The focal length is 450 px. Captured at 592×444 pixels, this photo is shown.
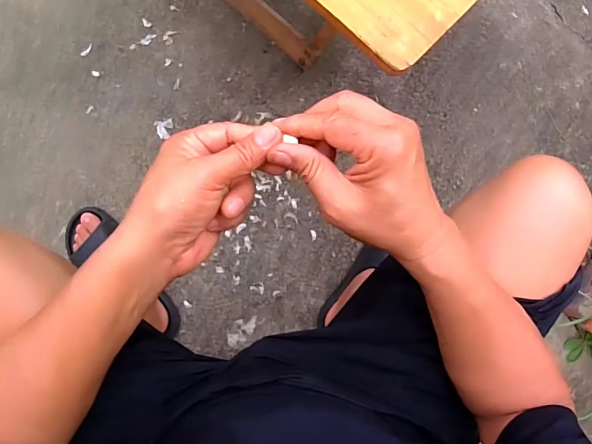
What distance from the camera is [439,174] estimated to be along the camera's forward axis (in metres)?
0.850

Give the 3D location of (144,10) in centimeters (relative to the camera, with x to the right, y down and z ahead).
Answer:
(-30.3, -41.4, 78.8)

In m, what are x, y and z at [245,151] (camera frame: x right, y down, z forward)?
(-0.037, -0.051, 0.323)

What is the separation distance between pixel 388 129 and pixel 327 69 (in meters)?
0.582

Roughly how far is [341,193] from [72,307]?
0.685 feet

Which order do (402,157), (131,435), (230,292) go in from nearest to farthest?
(402,157) → (131,435) → (230,292)

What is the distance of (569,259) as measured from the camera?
1.285 ft

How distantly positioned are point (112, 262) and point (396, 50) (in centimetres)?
25.3

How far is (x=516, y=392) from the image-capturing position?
335mm

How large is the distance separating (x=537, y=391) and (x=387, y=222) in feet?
0.692

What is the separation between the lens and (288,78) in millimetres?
819

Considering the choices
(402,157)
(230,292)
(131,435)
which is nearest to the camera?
(402,157)

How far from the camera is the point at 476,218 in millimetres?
420

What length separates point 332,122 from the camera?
0.301 meters

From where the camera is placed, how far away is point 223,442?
1.100 ft

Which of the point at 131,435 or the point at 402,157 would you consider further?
the point at 131,435

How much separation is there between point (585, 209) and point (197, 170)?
0.375 meters

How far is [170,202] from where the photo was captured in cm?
30.0

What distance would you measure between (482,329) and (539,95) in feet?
2.511

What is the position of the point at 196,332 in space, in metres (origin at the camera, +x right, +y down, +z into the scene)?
(-0.181, 0.201, 0.792)

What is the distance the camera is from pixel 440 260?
32.2 cm

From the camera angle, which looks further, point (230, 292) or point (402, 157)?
point (230, 292)
